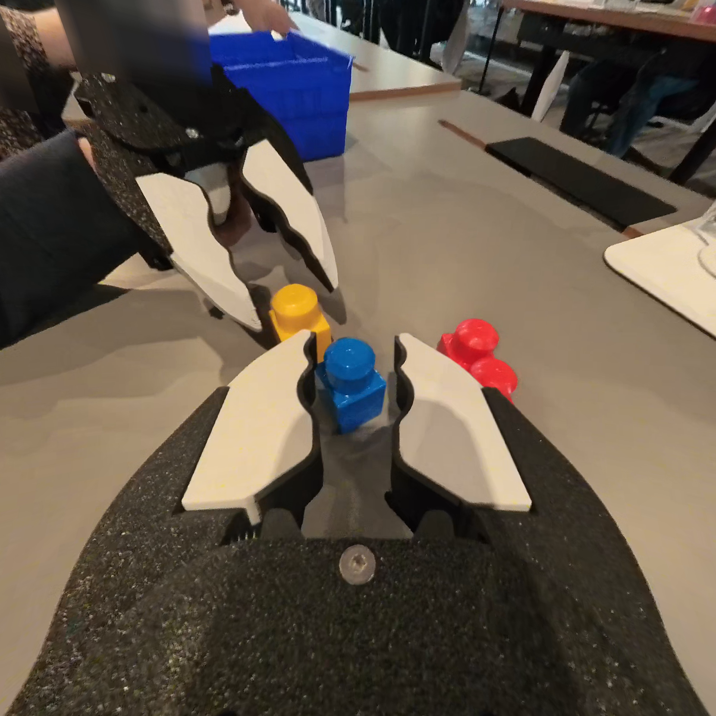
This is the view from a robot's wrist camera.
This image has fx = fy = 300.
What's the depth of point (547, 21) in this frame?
149.2 centimeters
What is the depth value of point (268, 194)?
17.1 centimeters
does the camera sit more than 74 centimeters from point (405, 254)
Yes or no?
no
